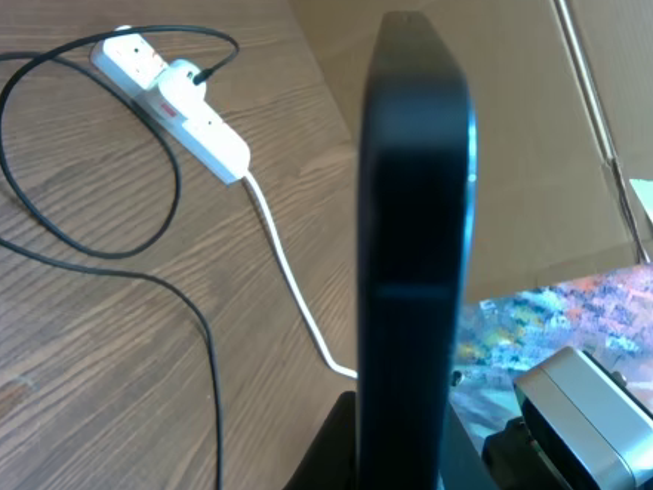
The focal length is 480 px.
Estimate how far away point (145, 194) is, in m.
0.50
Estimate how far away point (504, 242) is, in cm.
100.3
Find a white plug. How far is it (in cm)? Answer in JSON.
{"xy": [166, 95], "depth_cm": 49.8}
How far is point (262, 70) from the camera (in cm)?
76.4
